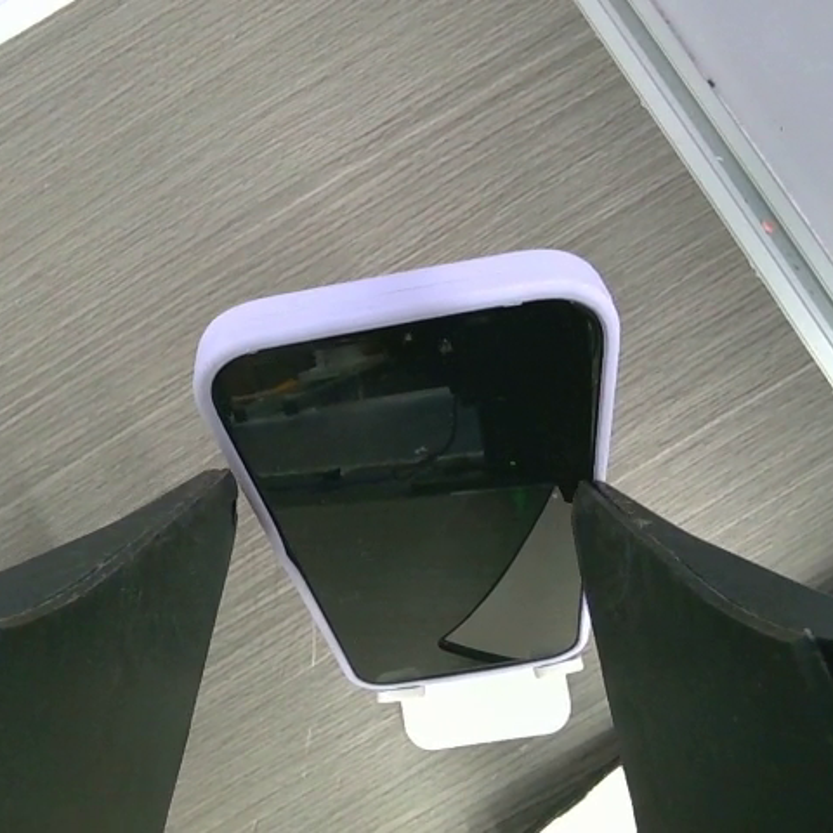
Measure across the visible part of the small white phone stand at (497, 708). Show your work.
True span ~ 6.6 cm
Opposite edges: (404, 725), (570, 695)
Span in the image = sqrt((570 - 404)**2 + (725 - 695)**2) = 169 px
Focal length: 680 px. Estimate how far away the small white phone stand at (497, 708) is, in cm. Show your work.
Depth = focal length * true span / span in the image = 680 * 6.6 / 169 = 26.6 cm
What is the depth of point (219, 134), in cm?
30.9
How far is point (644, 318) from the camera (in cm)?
28.5
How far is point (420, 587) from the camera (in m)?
0.170
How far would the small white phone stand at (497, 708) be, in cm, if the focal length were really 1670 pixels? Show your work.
Depth = focal length * true span / span in the image = 1670 * 6.6 / 169 = 65.2 cm
